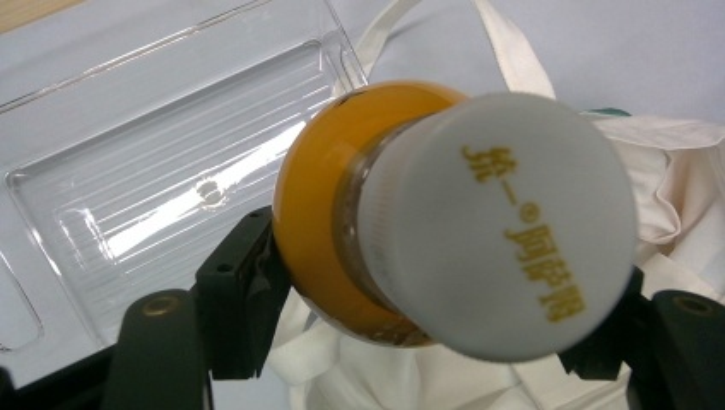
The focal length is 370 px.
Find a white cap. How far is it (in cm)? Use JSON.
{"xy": [496, 217], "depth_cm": 4.9}
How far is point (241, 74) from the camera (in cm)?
27.8
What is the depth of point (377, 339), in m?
0.085
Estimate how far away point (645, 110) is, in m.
0.316
